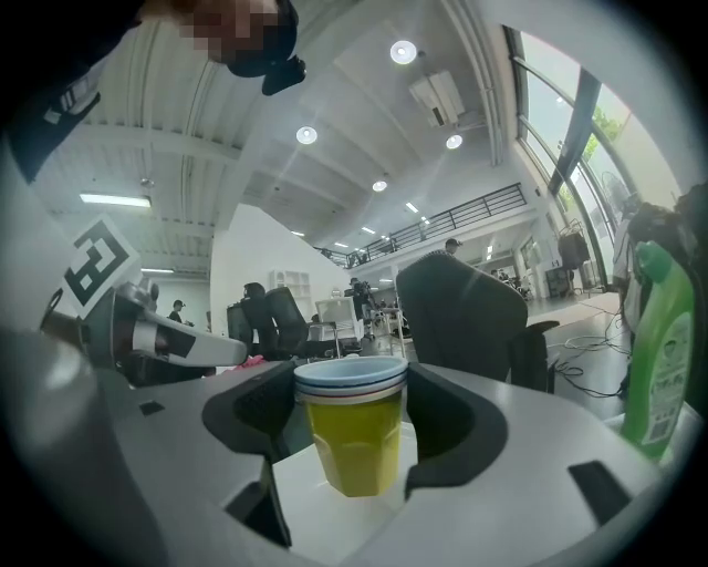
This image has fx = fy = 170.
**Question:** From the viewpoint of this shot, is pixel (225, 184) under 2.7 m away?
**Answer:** yes

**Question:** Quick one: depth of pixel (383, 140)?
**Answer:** I'd estimate 4.38 m.

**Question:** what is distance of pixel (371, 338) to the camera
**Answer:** The depth is 3.61 m.

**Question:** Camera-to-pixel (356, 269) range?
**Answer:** The depth is 7.46 m.

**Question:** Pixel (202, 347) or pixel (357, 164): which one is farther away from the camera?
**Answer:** Pixel (357, 164) is further.

